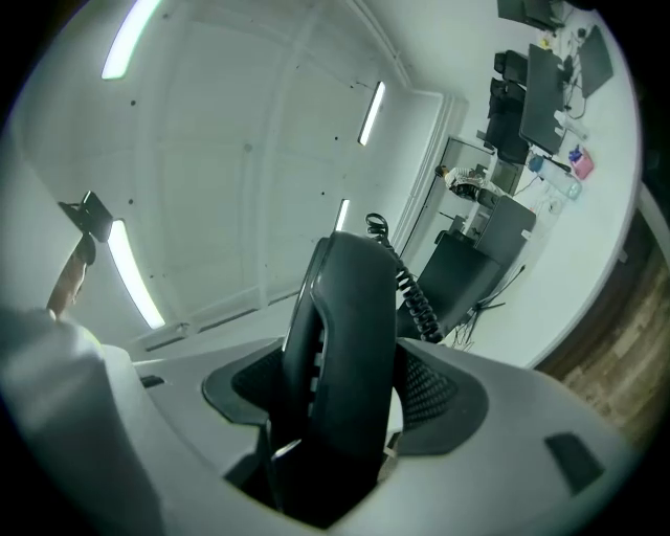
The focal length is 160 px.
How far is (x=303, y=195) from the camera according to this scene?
2.57 m

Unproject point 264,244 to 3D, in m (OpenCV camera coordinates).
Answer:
(-1.181, -0.342, 2.408)

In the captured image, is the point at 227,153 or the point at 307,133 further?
the point at 307,133

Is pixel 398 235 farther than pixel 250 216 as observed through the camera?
Yes

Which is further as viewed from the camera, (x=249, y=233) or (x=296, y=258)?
(x=296, y=258)

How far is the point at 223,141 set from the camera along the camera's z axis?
1.27m

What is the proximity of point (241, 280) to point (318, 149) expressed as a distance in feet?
8.44

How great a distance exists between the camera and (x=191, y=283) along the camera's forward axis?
1.77 metres

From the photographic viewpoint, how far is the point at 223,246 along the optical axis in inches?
77.26

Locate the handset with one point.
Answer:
(339,344)

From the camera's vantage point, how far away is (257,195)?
1943 mm

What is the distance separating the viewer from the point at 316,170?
2.48 metres

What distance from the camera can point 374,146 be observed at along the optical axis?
10.045 ft

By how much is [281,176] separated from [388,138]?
267.4 centimetres

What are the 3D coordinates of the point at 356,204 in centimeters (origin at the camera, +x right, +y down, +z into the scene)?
(48.6, -154.5, 383.0)

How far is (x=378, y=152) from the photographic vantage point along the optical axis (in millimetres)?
3197

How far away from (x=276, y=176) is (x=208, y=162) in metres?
0.94

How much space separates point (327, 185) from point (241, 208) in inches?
64.63
